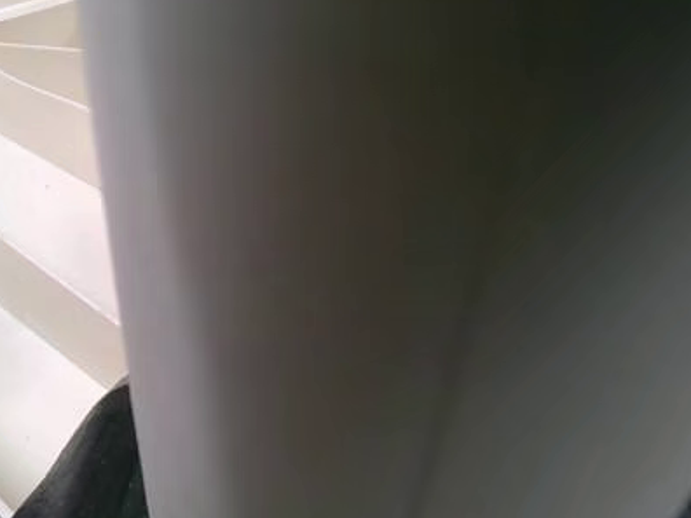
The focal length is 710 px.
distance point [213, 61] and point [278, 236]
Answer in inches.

around 0.5in

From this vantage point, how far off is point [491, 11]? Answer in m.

around 0.042m

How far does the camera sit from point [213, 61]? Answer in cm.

around 4.5cm

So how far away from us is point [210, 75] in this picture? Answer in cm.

around 4.6cm

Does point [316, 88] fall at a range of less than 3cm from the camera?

no

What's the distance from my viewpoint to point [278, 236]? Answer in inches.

around 1.9in

